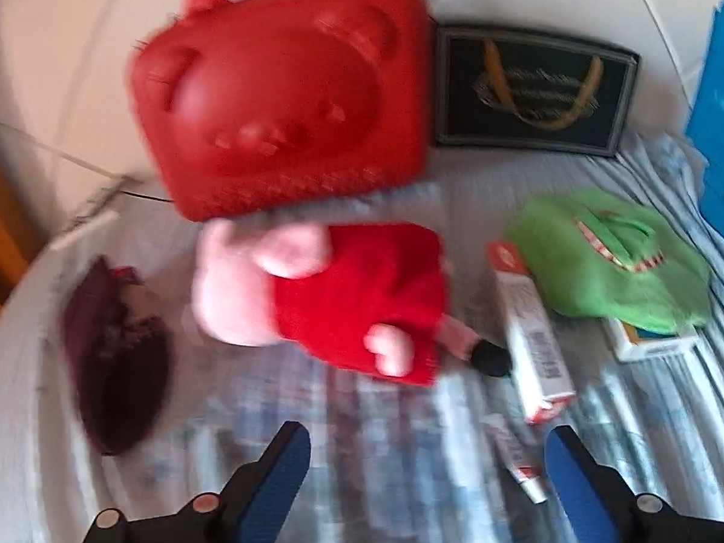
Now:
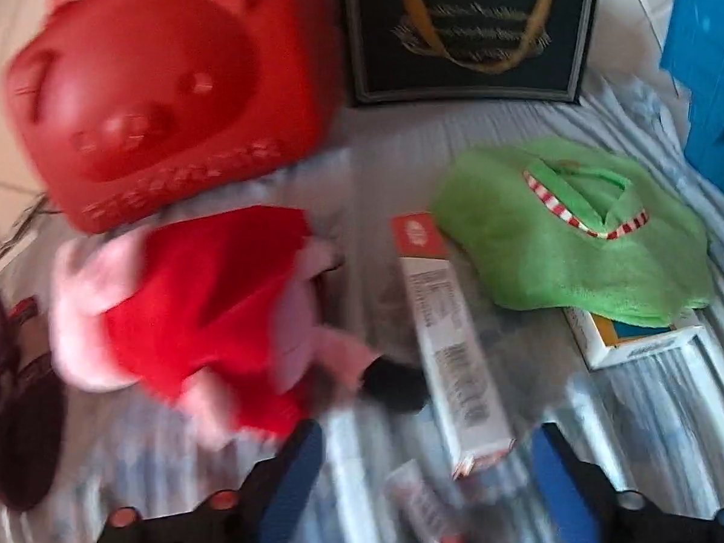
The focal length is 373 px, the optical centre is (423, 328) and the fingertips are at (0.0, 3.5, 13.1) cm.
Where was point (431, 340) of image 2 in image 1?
[520, 326]
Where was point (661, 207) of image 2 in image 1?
[675, 251]
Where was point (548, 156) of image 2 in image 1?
[592, 206]
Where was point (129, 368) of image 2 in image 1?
[283, 329]
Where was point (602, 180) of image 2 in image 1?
[632, 228]
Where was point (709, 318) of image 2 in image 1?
[705, 333]
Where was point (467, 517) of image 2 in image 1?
[538, 453]
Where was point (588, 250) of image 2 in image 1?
[620, 278]
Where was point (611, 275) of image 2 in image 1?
[635, 295]
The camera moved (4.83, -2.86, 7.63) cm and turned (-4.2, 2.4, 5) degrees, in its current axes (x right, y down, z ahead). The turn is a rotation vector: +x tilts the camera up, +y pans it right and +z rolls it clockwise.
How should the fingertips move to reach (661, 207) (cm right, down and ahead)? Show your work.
Same point in image 1: (675, 251)
Lens distortion: too large to triangulate
Depth ≈ 23.6 cm
Right of the camera ≈ 18.5 cm
Down from the camera ≈ -9.4 cm
Offset = (right, down, depth) − fingertips = (18.5, -9.4, 23.6) − (0.0, 3.5, 13.1) = (18.5, -12.9, 10.5) cm
Would closing now pinch that exact spot? no
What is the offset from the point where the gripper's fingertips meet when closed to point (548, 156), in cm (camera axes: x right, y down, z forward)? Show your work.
Same point in image 1: (592, 206)
Lens distortion: too large to triangulate
Depth ≈ 28.3 cm
Right of the camera ≈ 10.7 cm
Down from the camera ≈ -14.8 cm
Offset = (right, down, depth) − fingertips = (10.7, -14.8, 28.3) − (0.0, 3.5, 13.1) = (10.7, -18.3, 15.2) cm
Would closing now pinch that exact spot? no
